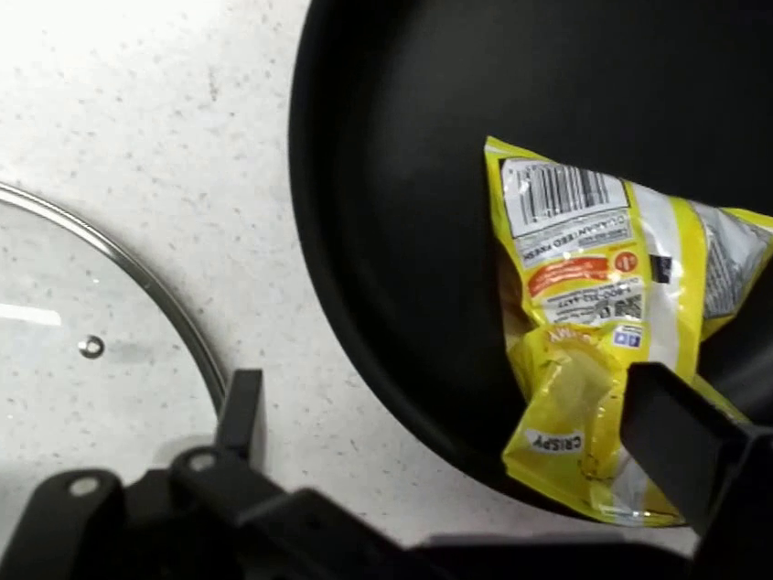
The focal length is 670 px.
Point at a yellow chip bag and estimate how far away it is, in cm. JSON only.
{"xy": [631, 273], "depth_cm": 24.6}
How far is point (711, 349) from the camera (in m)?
0.297
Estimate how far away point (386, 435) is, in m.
0.310
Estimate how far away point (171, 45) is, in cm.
27.8
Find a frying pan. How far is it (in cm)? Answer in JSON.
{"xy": [713, 97], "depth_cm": 28.1}
